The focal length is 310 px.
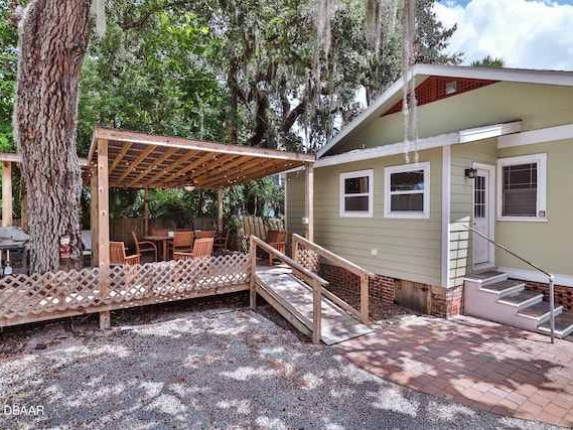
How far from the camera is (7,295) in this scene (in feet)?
13.5

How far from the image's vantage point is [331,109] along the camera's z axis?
13267 mm

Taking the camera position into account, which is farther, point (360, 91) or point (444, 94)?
point (360, 91)

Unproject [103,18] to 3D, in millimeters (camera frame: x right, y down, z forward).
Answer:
(-3130, -3353, 5288)

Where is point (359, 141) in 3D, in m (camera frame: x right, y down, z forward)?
(2.06, -2.09, 8.85)

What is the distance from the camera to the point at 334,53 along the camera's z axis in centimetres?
1102

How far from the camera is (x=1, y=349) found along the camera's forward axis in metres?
4.13

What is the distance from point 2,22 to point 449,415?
43.4 ft

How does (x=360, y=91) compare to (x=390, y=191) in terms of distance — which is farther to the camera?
(x=360, y=91)

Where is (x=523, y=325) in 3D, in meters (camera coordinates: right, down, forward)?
(3.84, 1.80, 5.06)

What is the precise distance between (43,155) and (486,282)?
7824mm

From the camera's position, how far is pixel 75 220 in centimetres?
521

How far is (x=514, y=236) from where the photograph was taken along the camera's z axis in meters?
6.21

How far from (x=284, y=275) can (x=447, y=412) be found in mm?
4131

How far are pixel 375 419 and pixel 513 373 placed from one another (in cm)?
205

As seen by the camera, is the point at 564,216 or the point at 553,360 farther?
the point at 564,216

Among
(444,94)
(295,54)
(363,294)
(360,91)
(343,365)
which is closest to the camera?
(343,365)

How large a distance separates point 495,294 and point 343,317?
2712 millimetres

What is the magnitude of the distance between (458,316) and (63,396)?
5.98 meters

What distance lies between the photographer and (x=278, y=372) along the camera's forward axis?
3676mm

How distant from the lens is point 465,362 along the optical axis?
396cm

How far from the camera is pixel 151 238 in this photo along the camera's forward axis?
26.5 ft

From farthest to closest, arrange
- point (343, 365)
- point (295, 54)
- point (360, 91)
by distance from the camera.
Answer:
point (360, 91) → point (295, 54) → point (343, 365)
